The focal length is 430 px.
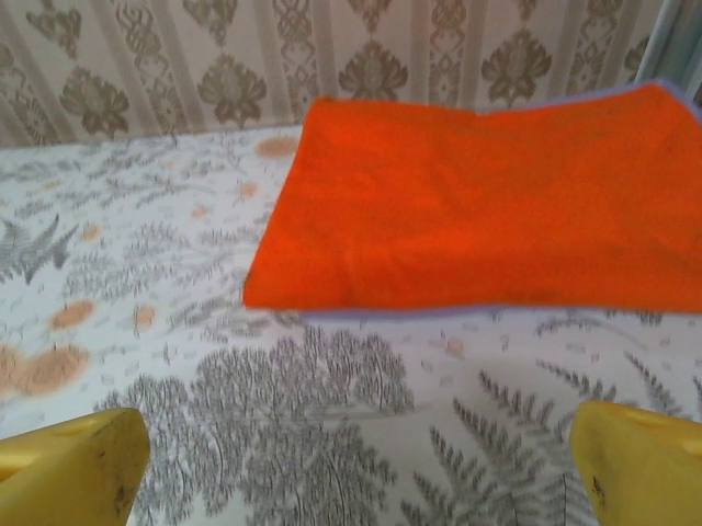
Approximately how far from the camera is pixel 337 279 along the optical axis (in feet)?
0.690

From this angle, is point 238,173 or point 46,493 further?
point 238,173

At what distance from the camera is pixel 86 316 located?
0.248 m

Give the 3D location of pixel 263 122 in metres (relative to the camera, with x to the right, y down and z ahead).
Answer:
(-0.095, -0.147, 0.447)

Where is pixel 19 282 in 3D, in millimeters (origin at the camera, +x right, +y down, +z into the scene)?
(-217, 13, 274)

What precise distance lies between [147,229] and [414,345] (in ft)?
0.689

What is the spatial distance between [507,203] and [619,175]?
2.88 inches

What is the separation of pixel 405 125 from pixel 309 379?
0.190 m

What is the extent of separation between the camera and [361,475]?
174 millimetres

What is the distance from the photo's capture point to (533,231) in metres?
0.209

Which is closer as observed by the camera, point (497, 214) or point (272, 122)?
point (497, 214)

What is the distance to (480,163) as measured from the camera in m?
0.268

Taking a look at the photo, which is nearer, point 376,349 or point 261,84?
point 376,349

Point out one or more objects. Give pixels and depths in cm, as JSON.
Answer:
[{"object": "orange t-shirt", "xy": [483, 196], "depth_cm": 23.7}]

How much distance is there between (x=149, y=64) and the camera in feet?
1.330

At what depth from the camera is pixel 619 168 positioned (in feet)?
0.813

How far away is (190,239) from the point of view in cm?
29.4

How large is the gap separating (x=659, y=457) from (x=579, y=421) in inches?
0.91
